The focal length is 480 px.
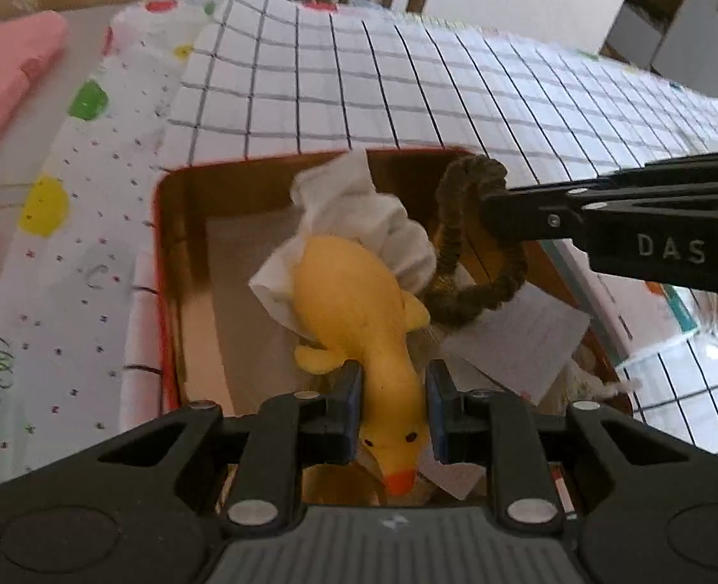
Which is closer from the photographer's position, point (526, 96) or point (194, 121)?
point (194, 121)

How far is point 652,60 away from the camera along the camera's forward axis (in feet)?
7.428

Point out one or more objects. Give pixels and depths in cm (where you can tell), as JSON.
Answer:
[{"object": "crumpled white cloth", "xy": [360, 209], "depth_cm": 21.6}, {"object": "black-and-white checked cloth", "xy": [430, 88], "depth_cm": 42.0}, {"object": "yellow rubber duck", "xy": [363, 317], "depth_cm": 15.9}, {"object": "red tin", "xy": [172, 241]}]

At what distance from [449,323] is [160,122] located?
27.2cm

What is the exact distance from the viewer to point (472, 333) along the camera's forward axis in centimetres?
19.6

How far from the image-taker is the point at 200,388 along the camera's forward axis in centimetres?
22.4

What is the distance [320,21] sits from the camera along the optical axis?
1.512 feet

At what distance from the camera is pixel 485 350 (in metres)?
0.193

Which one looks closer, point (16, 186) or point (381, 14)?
point (16, 186)

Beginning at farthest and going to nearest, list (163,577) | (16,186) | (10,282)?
(16,186) → (10,282) → (163,577)

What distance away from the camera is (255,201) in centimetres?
25.0

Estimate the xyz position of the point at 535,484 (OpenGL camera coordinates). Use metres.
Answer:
(0.027, -0.030, -0.066)

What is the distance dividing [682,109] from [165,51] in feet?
2.277

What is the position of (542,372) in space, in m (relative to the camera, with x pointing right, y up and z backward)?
(0.077, -0.035, -0.189)

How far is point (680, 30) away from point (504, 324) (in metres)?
2.937

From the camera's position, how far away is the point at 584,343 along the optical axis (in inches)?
8.08

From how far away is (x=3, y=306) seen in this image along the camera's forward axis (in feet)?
0.718

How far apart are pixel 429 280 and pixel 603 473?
0.491ft
